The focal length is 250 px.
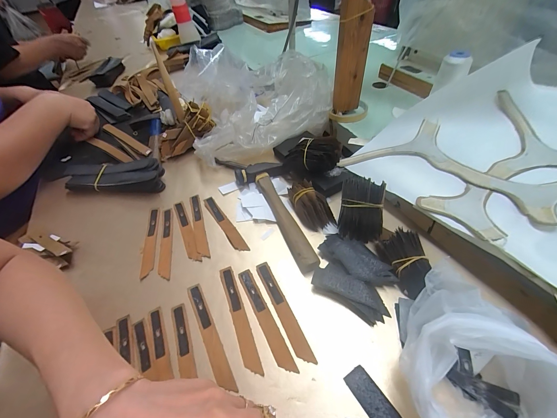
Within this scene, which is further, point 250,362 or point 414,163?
point 414,163

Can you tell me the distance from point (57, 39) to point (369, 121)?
3.459 ft

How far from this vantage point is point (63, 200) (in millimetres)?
459

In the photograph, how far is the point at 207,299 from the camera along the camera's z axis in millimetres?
310

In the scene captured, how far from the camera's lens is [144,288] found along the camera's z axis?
330 mm

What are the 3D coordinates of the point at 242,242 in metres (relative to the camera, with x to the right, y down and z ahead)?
(-0.051, 0.048, 0.358)

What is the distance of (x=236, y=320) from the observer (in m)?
0.29

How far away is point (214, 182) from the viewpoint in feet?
1.49

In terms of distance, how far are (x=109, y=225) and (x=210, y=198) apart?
165 mm

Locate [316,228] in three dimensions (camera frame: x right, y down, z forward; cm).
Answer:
(5.4, 2.8, 36.5)

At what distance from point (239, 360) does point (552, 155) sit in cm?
46.2

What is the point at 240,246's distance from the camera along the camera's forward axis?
356 mm

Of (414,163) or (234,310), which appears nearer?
(234,310)

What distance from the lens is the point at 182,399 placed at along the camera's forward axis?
0.18m

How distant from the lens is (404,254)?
11.72 inches

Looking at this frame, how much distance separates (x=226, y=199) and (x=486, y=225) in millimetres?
350

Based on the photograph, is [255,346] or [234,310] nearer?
[255,346]

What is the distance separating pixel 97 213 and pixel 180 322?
0.27m

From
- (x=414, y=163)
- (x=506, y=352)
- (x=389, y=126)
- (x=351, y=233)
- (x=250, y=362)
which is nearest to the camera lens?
(x=506, y=352)

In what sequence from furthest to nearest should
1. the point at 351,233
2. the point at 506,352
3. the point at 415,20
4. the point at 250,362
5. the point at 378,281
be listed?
the point at 415,20
the point at 351,233
the point at 378,281
the point at 250,362
the point at 506,352

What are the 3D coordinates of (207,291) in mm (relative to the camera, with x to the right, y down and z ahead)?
(-88, 103, 316)

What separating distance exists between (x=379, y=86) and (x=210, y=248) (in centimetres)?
50.7

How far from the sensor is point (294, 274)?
0.32 m
